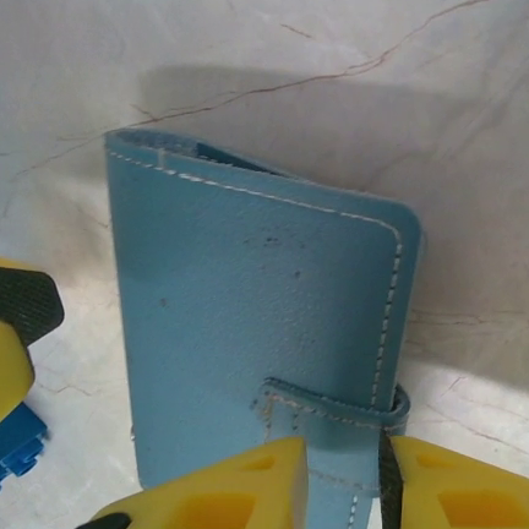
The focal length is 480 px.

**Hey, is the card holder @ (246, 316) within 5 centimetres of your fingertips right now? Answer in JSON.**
{"value": true}

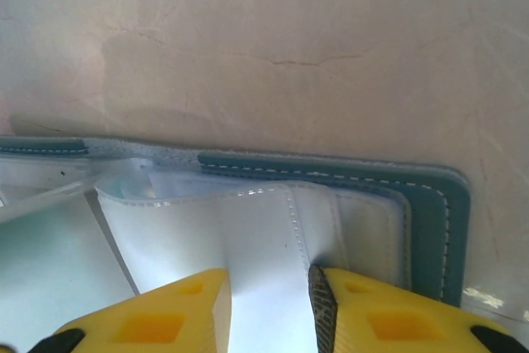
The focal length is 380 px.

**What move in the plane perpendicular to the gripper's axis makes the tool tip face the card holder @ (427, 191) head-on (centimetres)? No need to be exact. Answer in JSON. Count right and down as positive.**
{"right_cm": 3, "down_cm": -3}

